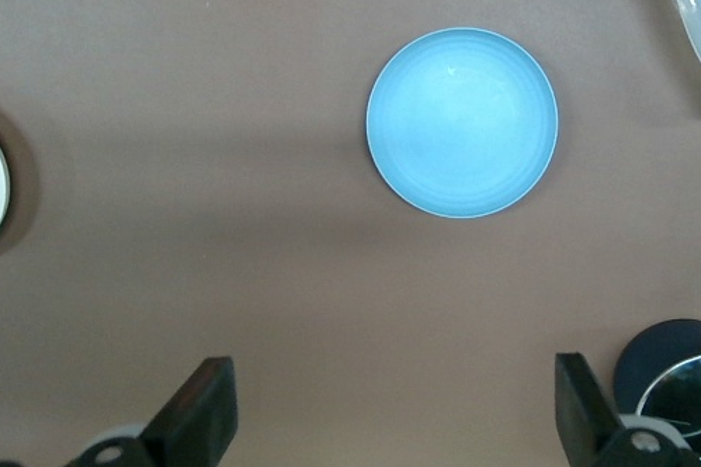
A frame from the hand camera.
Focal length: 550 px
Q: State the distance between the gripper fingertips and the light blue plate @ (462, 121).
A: 439 millimeters
